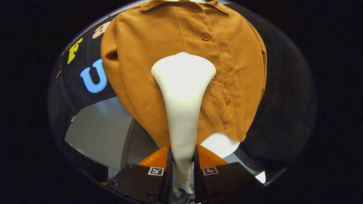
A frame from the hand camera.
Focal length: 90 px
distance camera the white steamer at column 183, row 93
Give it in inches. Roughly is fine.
4 inches

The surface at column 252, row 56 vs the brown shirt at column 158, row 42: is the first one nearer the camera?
no

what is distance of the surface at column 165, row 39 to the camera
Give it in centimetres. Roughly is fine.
13 centimetres

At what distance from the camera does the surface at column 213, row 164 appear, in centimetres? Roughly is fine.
8 centimetres

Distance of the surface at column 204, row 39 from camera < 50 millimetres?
no

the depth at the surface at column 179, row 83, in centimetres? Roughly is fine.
12 centimetres

